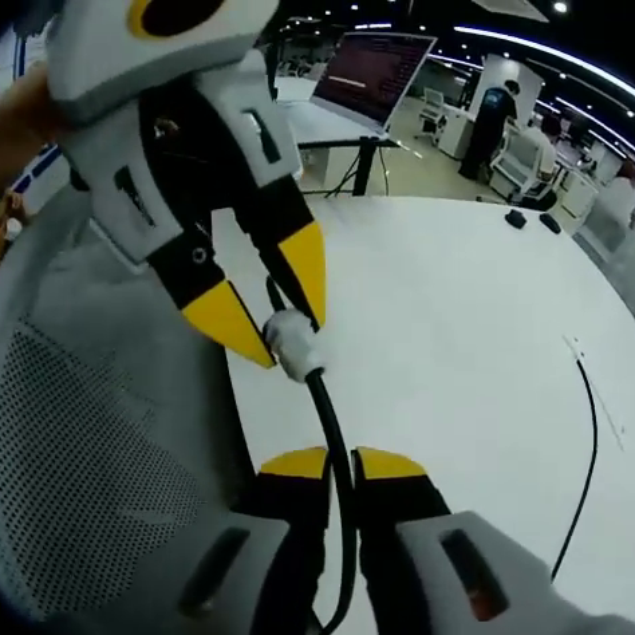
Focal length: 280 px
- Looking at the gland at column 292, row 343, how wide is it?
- Close to 0.7 inches.
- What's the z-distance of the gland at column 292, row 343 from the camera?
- The depth is 4.3 inches.
